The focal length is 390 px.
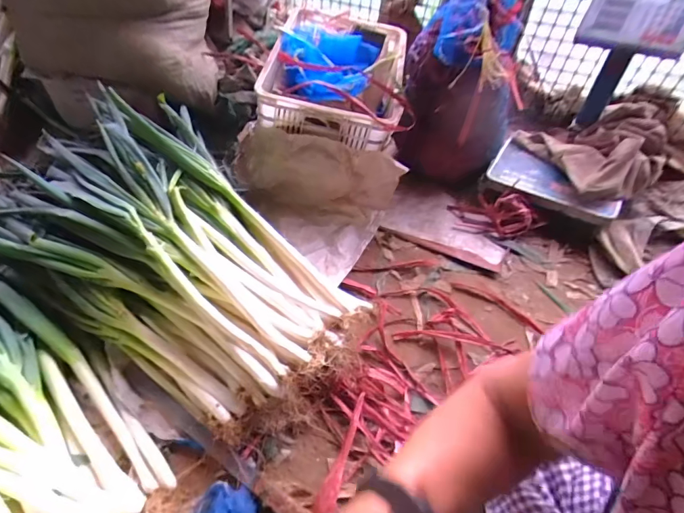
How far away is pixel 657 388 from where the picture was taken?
0.187m

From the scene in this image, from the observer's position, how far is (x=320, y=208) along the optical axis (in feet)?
3.548

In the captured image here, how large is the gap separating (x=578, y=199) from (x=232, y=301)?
2.955ft

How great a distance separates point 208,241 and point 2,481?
0.481 metres

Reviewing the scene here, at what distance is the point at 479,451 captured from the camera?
0.985ft

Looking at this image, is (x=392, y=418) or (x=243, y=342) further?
(x=392, y=418)

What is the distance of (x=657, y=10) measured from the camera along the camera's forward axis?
1.015m

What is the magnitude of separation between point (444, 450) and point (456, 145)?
0.955 m

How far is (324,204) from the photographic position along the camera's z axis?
42.36 inches

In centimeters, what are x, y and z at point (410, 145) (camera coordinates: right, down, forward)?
(18.0, -30.0, 108.5)

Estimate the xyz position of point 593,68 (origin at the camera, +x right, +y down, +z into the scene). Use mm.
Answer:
(711, -541, 1203)

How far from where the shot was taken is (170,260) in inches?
28.40

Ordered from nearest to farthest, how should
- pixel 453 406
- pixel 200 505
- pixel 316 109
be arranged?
pixel 453 406, pixel 200 505, pixel 316 109

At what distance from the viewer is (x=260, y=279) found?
762mm

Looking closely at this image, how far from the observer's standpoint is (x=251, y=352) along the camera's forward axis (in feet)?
2.250

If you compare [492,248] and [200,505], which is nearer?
[200,505]

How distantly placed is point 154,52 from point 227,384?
3.031 ft

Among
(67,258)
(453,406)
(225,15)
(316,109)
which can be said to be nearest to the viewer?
(453,406)

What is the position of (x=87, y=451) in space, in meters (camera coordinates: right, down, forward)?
(-0.444, 0.340, 0.637)

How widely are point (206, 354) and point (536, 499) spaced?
570 millimetres

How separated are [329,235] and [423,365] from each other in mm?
386

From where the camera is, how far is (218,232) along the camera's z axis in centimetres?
79.5

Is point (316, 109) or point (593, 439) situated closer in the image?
point (593, 439)
